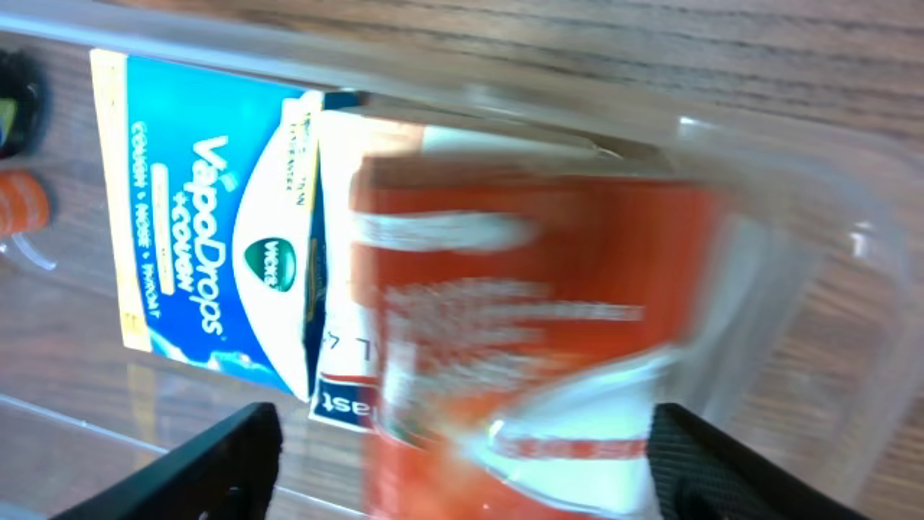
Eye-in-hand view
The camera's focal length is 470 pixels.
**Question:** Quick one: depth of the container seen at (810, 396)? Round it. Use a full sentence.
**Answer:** The container seen at (810, 396) sits 17 cm from the camera.

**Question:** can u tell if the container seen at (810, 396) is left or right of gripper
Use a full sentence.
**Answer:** Aligning the TCP with the container seen at (810, 396) requires a shift to the right.

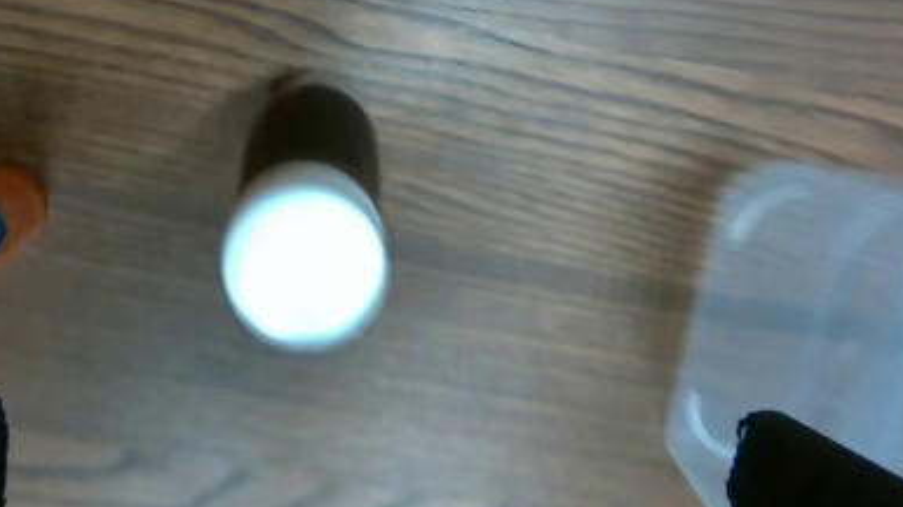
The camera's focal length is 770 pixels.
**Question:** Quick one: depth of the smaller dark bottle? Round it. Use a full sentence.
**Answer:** The smaller dark bottle sits 13 cm from the camera.

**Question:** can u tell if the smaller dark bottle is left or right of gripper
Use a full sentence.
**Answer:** Aligning the TCP with the smaller dark bottle requires a shift to the left.

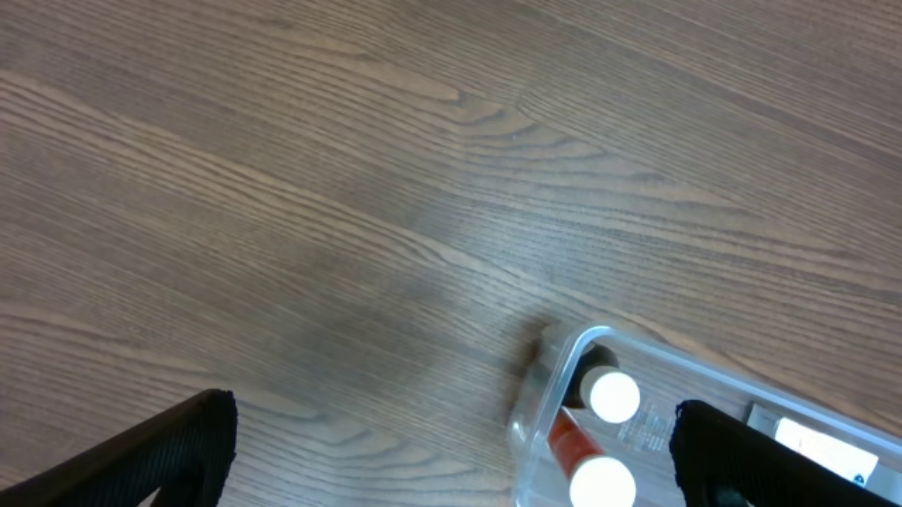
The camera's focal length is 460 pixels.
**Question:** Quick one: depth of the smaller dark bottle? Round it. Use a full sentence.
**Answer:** The smaller dark bottle sits 26 cm from the camera.

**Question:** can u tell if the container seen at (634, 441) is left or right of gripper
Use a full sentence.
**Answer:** Aligning the TCP with the container seen at (634, 441) requires a shift to the right.

